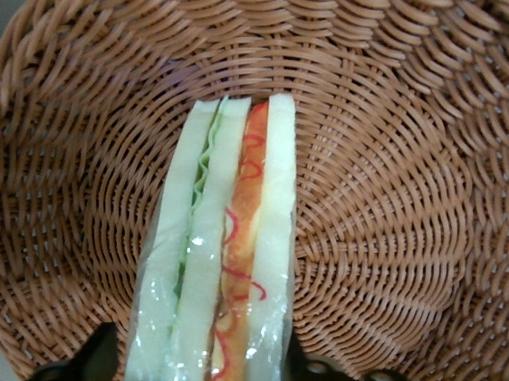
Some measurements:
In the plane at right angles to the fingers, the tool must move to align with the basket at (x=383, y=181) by 8 cm right and 7 cm up.
